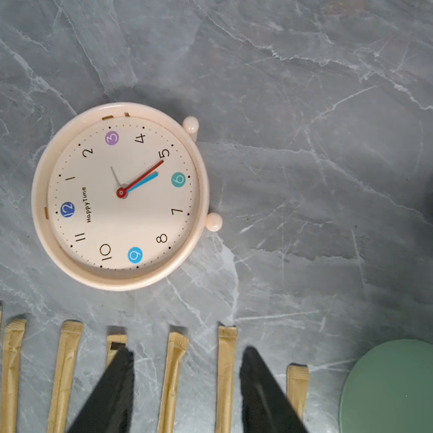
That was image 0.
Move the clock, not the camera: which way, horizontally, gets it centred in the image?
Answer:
Right
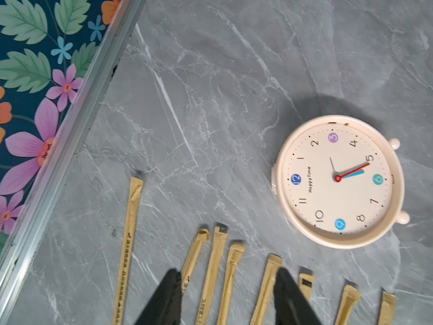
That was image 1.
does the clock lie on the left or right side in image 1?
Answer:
Right
